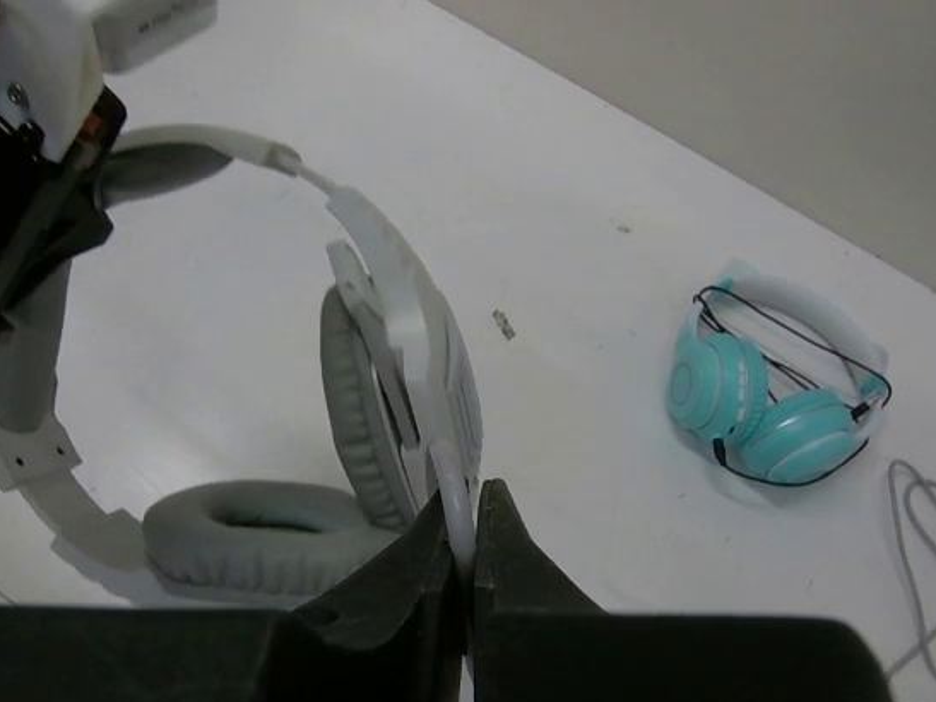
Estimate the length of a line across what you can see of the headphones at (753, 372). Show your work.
True size ≈ 17.0 cm
Opposite edges: (678, 335), (872, 432)
Size in pixels = √((872 − 678)² + (432 − 335)²) = 217 px
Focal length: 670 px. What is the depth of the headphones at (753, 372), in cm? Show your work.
Distance = focal length × true size / size in pixels = 670 × 17.0 / 217 = 52.5 cm
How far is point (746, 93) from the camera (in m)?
0.623
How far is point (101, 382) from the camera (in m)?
0.509
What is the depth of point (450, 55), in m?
0.724
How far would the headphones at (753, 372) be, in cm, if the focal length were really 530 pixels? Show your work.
Distance = focal length × true size / size in pixels = 530 × 17.0 / 217 = 41.5 cm
